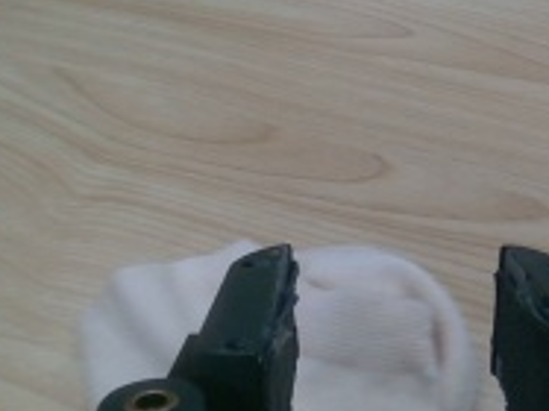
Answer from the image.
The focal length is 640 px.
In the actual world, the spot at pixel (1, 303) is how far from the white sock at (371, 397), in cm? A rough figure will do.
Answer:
Around 11 centimetres.
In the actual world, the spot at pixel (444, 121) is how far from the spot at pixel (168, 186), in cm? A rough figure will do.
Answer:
Around 9 centimetres.
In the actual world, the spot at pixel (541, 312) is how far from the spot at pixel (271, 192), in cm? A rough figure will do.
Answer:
Around 13 centimetres.
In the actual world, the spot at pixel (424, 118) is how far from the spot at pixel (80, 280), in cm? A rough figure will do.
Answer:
Around 12 centimetres.
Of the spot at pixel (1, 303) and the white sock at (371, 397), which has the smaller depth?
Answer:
The white sock at (371, 397) is in front.
